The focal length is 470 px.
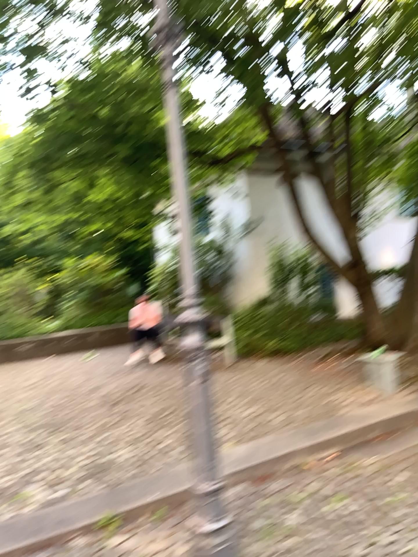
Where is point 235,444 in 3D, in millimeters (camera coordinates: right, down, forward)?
(220, 1396, 3795)

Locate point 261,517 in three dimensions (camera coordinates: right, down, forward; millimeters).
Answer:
(311, 1433, 2721)

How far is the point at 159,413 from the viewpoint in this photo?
4.66 m

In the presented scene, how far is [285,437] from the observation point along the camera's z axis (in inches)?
154

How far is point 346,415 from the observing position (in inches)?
174

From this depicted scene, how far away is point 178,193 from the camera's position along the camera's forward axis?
2.19 metres

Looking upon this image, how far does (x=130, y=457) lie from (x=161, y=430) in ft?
1.95

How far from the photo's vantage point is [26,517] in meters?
2.69

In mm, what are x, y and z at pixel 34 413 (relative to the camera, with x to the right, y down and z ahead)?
(-1849, 1506, 4977)

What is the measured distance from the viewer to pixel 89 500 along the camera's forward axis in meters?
2.90

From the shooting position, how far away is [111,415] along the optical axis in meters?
4.70

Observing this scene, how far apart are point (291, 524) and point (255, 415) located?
6.15ft

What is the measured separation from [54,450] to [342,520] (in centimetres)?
232

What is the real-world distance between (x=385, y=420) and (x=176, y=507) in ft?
8.03

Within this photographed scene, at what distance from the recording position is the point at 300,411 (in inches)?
180

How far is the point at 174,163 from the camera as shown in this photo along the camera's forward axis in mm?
2121
